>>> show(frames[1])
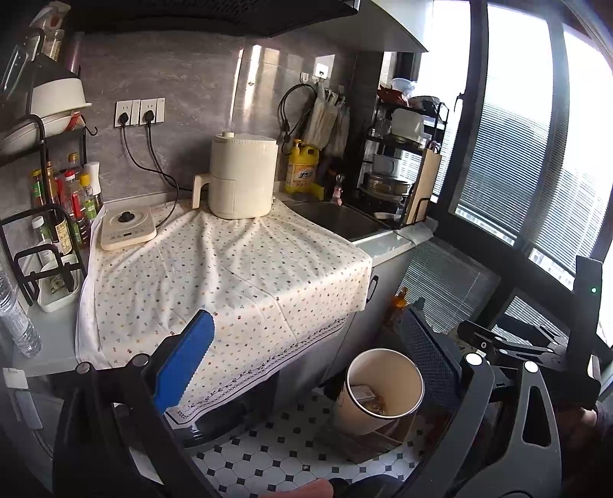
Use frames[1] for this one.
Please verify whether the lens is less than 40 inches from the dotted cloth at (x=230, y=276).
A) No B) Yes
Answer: B) Yes
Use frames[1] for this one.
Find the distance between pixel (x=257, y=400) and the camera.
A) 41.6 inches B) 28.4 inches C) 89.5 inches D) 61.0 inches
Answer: B) 28.4 inches
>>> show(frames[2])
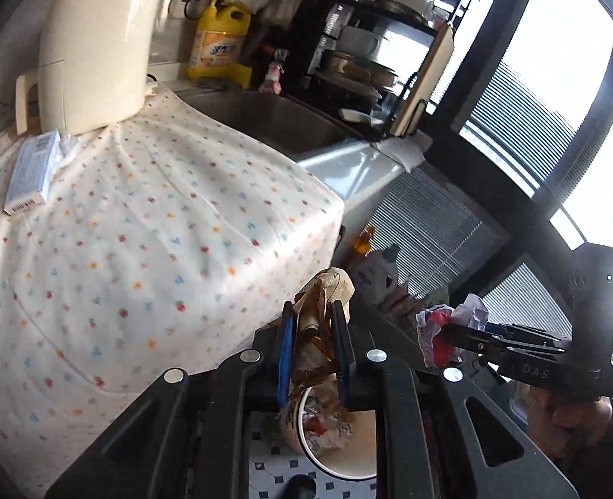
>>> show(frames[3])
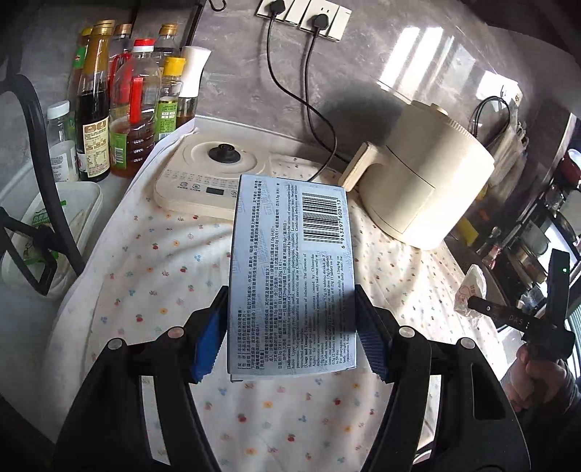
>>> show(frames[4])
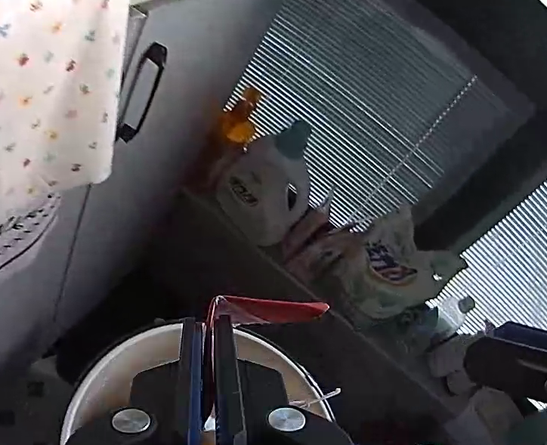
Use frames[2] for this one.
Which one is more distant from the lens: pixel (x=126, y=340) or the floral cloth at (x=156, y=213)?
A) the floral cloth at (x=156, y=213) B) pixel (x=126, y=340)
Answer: A) the floral cloth at (x=156, y=213)
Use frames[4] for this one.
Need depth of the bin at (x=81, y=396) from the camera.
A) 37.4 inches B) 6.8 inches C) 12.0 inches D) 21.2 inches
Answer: C) 12.0 inches
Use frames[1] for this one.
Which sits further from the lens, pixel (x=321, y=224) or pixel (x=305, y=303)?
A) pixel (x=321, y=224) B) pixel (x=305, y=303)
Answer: A) pixel (x=321, y=224)
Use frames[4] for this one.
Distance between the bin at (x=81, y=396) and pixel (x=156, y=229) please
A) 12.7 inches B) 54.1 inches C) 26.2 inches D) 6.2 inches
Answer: C) 26.2 inches
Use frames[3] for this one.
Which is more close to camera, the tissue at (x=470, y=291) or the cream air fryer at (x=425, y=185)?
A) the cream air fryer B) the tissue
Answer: B) the tissue
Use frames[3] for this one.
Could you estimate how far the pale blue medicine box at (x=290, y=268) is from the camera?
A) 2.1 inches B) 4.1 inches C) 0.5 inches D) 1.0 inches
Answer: B) 4.1 inches
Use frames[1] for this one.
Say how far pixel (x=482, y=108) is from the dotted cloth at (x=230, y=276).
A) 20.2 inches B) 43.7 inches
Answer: B) 43.7 inches
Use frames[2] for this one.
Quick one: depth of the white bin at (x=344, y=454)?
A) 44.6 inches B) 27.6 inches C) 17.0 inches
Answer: C) 17.0 inches
